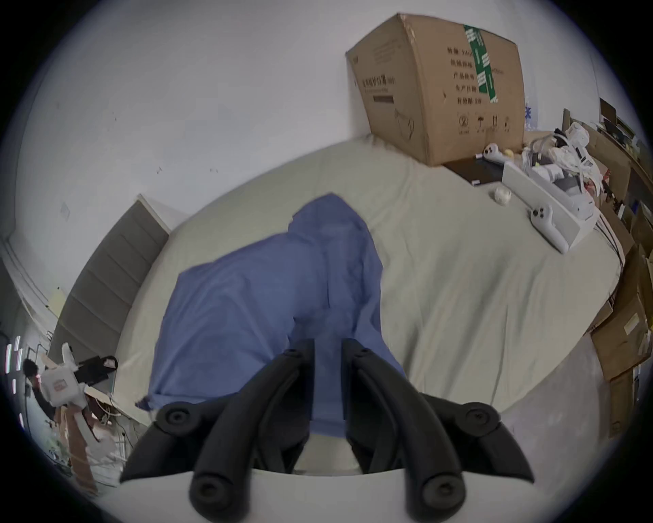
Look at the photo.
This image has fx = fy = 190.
> Give me the depth of the spot at pixel (240, 188).
0.964 m
> Quick check: how far is the spot at pixel (439, 323) from the spot at pixel (310, 297)?
0.223 m
> What's the 3D distance the spot at pixel (206, 283) to the spot at pixel (233, 287)?
0.124 m
> how much deeper in the frame is the spot at pixel (206, 283) than the spot at pixel (291, 362)
0.397 m
> Compute the depth of the spot at pixel (233, 287) in camera coordinates.
0.432 m
